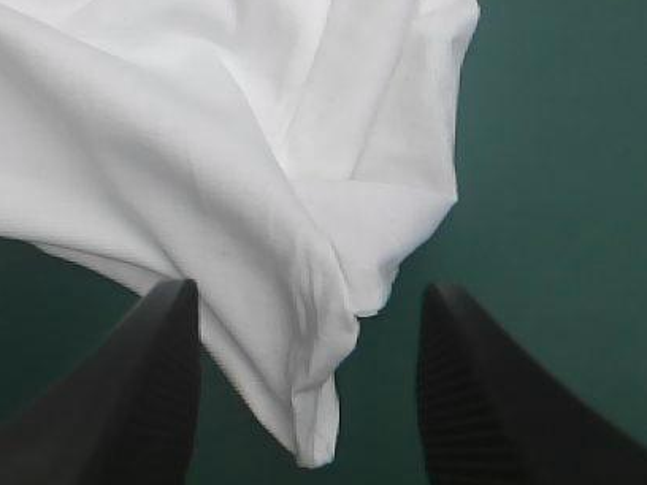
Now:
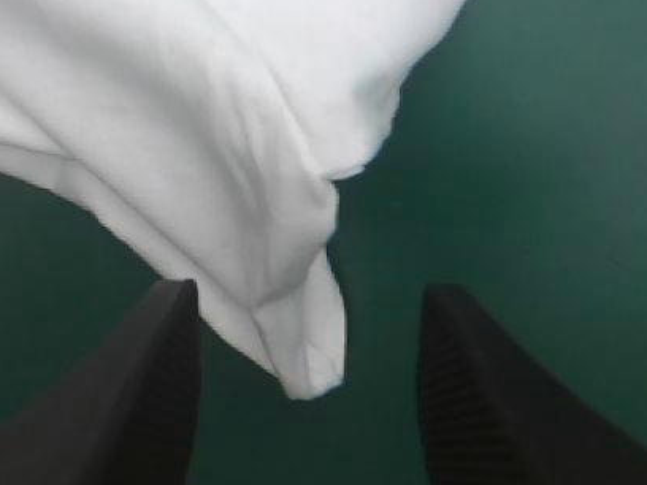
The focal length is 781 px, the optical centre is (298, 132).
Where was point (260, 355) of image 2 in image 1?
[282, 434]
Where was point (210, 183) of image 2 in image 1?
[276, 308]
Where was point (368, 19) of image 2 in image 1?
[389, 222]
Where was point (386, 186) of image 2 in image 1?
[381, 329]
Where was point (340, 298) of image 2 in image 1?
[340, 403]
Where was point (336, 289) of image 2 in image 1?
[338, 396]
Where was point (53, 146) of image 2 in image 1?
[172, 271]
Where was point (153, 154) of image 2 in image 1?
[242, 285]
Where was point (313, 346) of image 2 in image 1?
[319, 433]
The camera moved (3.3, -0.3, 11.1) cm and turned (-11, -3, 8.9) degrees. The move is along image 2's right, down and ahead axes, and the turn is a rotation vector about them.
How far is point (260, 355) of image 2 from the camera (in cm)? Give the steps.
Match in image 1: (282, 434)
Lens distortion: small
With the camera's turn undone = (282, 434) rotated by (11, 3, -8.9) degrees = (356, 268)
Shift in x = 356 - 260 = 96 px
Pixels from centre = 356 - 298 = 58 px
Depth = (focal length * move right - pixels from centre * move ahead) / shift = (781 * 3.3 - 58 * 11.1) / 96 = (2577.3 - 643.8) / 96 = 1933.5 / 96 = 20.1 cm
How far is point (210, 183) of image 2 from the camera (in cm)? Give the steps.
Match in image 1: (276, 308)
Lens distortion: small
With the camera's turn undone = (276, 308) rotated by (11, 3, -8.9) degrees = (332, 154)
Shift in x = 332 - 210 = 122 px
Pixels from centre = 332 - 298 = 34 px
Depth = (focal length * move right - pixels from centre * move ahead) / shift = (781 * 3.3 - 34 * 11.1) / 122 = (2577.3 - 377.4) / 122 = 2199.9 / 122 = 18.0 cm
